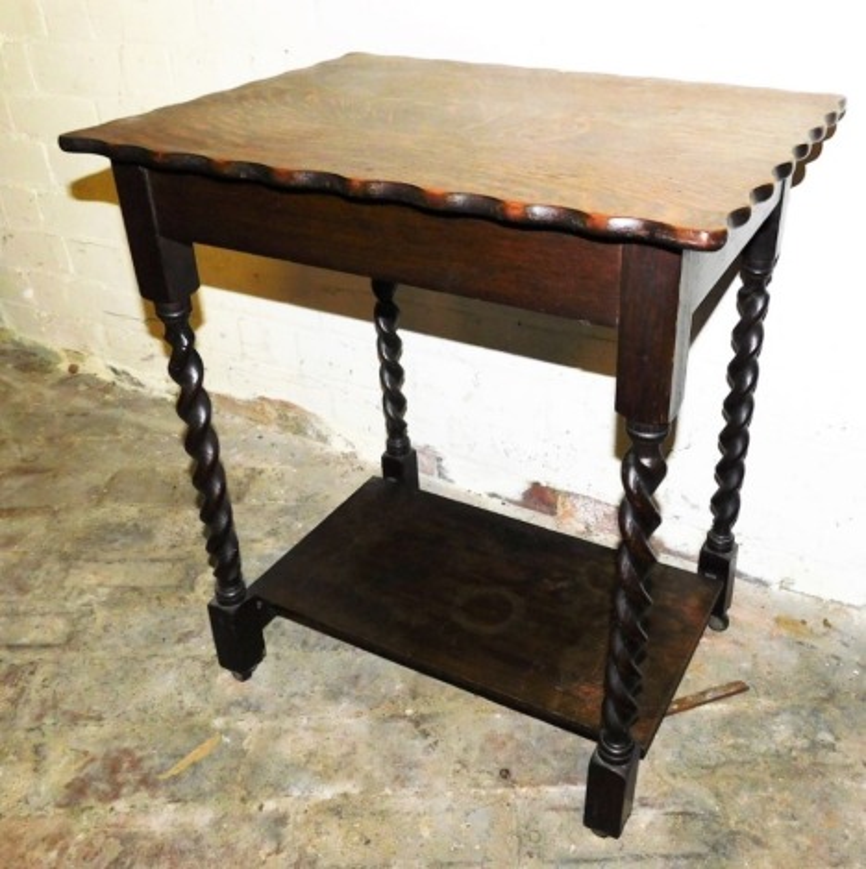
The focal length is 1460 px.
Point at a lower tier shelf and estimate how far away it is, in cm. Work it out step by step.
Position in the image: (483, 601)
Endpoints: (287, 553), (691, 657)
Size in pixels = √((691 - 287)² + (657 - 553)²) = 417 px
Real size ≈ 57.0 cm
Distance from the camera = focal length · real size / size in pixels = 1460 · 57.0 / 417 = 199.6 cm
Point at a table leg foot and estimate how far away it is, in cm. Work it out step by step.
Position in the image: (609, 792)
Endpoints: (602, 836), (633, 746)
Size in pixels = √((633 - 602)² + (836 - 746)²) = 95 px
Real size ≈ 11.4 cm
Distance from the camera = focal length · real size / size in pixels = 1460 · 11.4 / 95 = 175.2 cm
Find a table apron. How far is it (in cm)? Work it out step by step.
Position in the image: (396, 244)
Endpoints: (152, 200), (618, 285)
Size in pixels = √((618 - 152)² + (285 - 200)²) = 474 px
Real size ≈ 49.4 cm
Distance from the camera = focal length · real size / size in pixels = 1460 · 49.4 / 474 = 152.2 cm
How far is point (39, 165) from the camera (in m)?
2.68
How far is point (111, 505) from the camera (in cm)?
245.0
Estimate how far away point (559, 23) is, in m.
1.94
